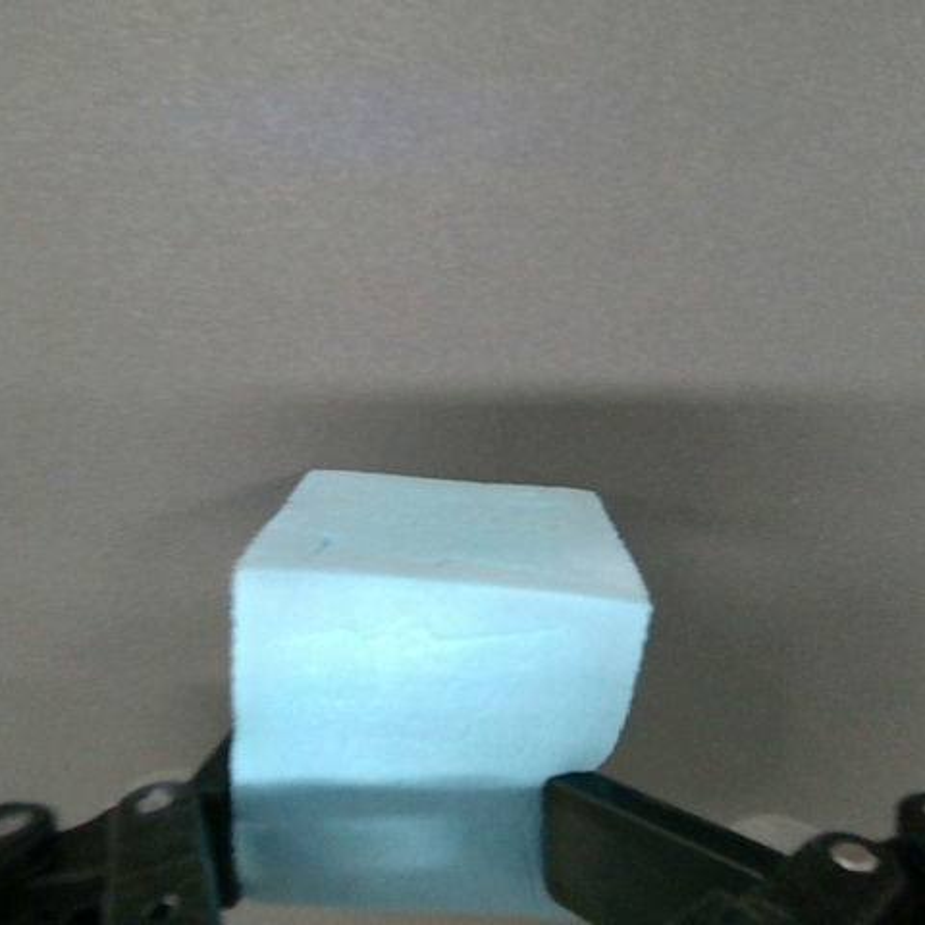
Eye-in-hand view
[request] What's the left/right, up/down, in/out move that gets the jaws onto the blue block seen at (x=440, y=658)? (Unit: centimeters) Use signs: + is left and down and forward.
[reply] [-0.4, -4.1, -5.5]
